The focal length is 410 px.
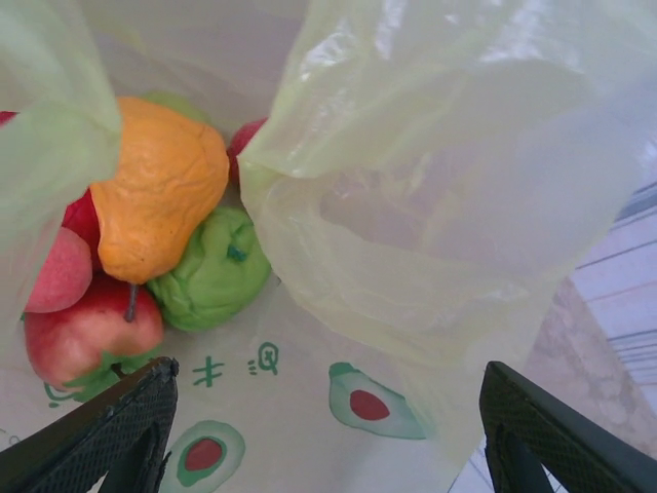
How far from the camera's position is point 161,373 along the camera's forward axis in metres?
0.09

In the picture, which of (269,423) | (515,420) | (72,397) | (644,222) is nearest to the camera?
(515,420)

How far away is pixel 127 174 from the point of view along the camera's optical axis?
170 millimetres

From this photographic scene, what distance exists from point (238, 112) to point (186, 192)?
18.1 cm

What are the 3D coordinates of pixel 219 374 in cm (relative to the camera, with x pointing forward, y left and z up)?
(25.4, 6.7, -8.2)

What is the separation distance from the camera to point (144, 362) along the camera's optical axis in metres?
0.20

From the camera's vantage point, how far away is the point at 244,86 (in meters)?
0.35

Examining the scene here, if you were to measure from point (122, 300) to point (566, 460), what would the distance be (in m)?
0.19

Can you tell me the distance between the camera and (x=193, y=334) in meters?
0.26

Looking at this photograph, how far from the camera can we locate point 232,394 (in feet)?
0.83

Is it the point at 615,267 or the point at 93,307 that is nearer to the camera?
the point at 93,307

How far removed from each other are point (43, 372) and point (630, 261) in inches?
19.70

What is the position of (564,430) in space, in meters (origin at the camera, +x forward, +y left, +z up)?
(0.068, -0.040, -0.032)

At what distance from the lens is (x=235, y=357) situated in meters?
0.26

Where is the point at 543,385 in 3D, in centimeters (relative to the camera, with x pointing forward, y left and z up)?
(38.0, -20.6, -13.4)

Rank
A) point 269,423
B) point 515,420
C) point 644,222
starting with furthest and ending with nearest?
point 644,222 > point 269,423 > point 515,420

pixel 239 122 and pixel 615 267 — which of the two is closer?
pixel 239 122

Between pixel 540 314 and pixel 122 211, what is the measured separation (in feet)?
1.26

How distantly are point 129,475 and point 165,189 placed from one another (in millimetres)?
122

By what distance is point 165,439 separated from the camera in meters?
0.09

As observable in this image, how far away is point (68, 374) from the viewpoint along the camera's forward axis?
0.588 ft

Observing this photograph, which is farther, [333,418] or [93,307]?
[333,418]

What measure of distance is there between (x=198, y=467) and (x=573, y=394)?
356 mm
